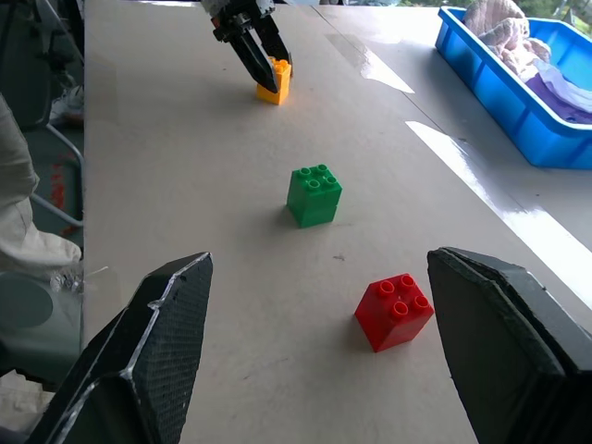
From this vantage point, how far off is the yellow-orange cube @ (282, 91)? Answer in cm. 40.9 centimetres.
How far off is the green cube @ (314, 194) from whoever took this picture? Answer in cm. 27.4 centimetres.
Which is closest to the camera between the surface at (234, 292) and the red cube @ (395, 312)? The red cube @ (395, 312).
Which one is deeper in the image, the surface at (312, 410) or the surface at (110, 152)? The surface at (110, 152).
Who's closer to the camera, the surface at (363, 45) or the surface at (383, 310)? The surface at (383, 310).
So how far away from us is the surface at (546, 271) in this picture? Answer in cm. 31.1 centimetres.
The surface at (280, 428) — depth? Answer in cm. 19.8 centimetres.
